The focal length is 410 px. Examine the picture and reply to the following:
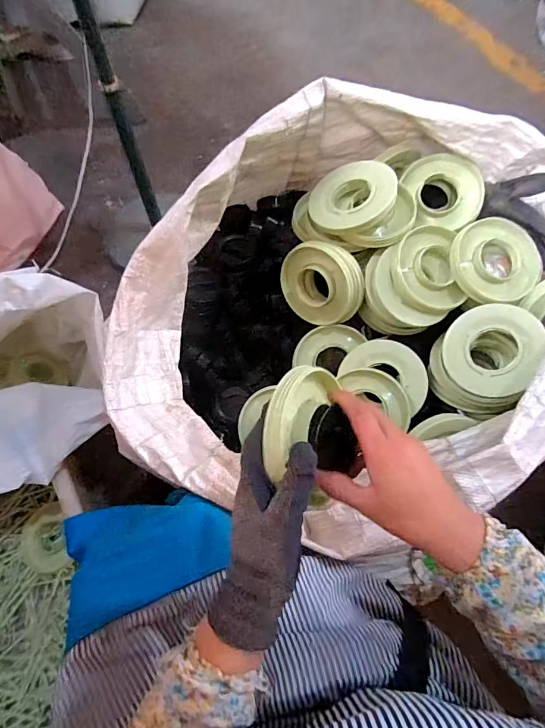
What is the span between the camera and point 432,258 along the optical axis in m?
0.637

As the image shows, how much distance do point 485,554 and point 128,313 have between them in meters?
0.483

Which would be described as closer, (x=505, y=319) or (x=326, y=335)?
(x=505, y=319)

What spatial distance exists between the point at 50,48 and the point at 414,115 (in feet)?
4.325

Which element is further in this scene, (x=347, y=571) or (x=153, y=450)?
(x=153, y=450)

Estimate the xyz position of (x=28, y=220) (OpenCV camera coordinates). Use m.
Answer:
(-0.657, -0.385, 1.111)

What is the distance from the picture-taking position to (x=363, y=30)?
1.803 meters

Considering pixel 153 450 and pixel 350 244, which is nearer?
pixel 153 450

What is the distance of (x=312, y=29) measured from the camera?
180.5cm

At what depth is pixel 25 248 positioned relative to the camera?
1.119 meters

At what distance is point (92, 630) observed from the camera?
1.440 ft

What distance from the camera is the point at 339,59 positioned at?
1779 mm

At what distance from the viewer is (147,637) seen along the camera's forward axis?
0.439 meters

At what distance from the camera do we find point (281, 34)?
1.840m

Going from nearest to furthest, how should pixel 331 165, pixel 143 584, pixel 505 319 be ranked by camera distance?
pixel 143 584, pixel 505 319, pixel 331 165

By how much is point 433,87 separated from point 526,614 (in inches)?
70.23

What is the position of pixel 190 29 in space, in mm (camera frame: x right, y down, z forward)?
(-370, -1499, 1854)

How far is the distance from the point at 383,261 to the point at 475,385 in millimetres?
224

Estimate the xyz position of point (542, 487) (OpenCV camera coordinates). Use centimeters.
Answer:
(65.8, 30.0, 100.8)

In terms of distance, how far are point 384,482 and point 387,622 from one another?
0.720ft

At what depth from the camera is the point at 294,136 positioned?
0.599 meters

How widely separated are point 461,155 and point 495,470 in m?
0.469

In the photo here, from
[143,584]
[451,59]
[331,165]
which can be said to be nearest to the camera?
[143,584]
